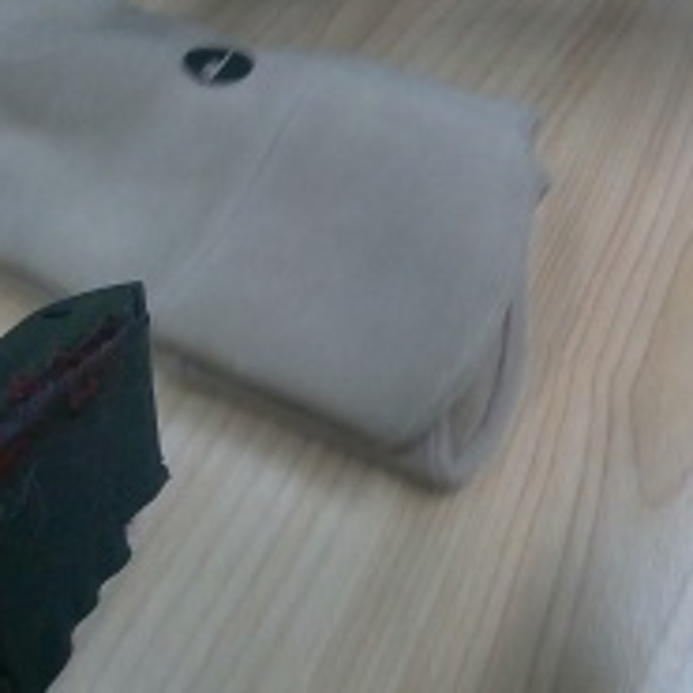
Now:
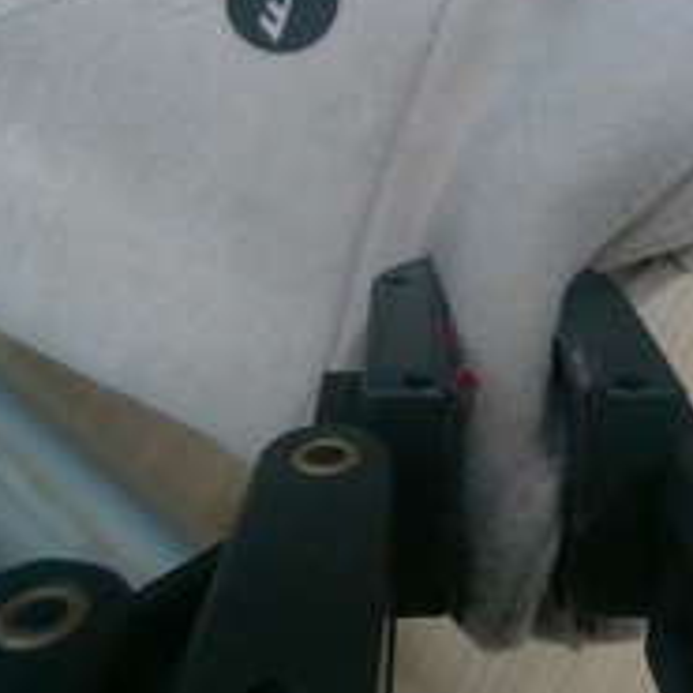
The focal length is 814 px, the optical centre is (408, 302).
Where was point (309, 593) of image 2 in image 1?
on the gripper
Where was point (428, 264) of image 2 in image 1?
moved
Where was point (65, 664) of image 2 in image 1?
on the gripper
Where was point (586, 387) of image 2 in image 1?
on the gripper
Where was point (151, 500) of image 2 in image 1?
out of view
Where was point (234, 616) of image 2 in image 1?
on the gripper
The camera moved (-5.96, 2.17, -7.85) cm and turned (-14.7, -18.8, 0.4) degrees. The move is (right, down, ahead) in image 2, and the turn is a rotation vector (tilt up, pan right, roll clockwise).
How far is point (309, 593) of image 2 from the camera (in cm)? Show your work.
Same point in image 1: it moves with the camera, so can't triangulate
Depth by eye ≈ 5.6 cm
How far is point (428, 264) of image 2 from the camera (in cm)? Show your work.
Same point in image 1: it moved, so can't triangulate
Depth by eye ≈ 10.4 cm
